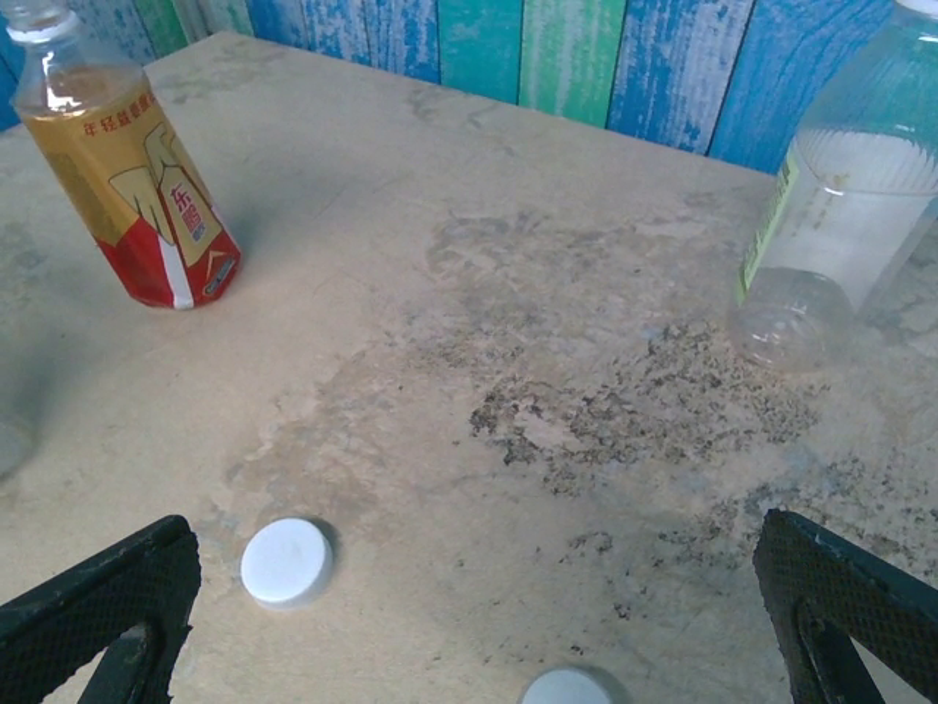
The side-to-side move that centers the gripper on the labelled bottle at (85, 103) is 20 centimetres to the left.
The side of the gripper that the round white cap at (287, 558) is on is the left.
In this camera frame, the fingers aim at the labelled bottle at (85, 103) once they move up.
For the fingertips to be even with the labelled bottle at (85, 103), the arm must advance 24 centimetres.
